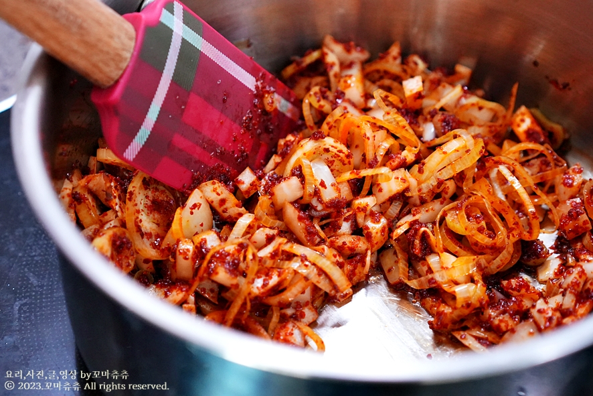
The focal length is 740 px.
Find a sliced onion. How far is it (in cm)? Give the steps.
Pixel: (148, 215)
Endpoints: (144, 173), (152, 259)
Span in the image = √((152 − 144)² + (259 − 173)²) = 86 px
True span ≈ 3.1 cm
Depth = focal length × true span ÷ span in the image = 740 × 3.1 ÷ 86 = 26.7 cm
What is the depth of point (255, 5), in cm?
30.8
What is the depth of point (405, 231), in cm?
28.6
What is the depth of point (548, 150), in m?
0.306
